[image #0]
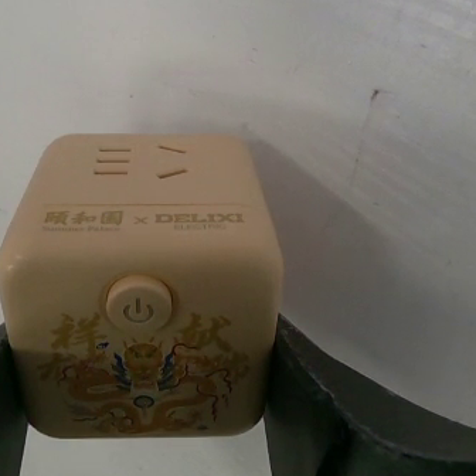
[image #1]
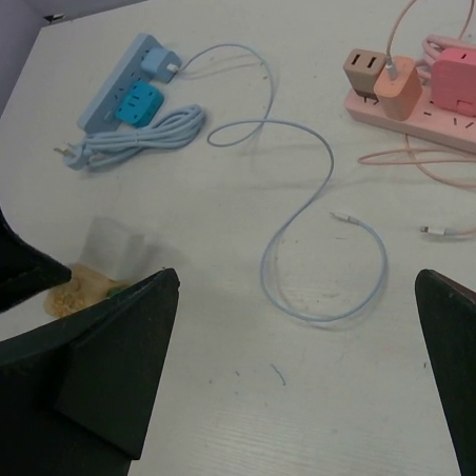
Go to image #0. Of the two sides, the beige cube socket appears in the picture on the left.
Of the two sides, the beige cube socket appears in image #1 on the right.
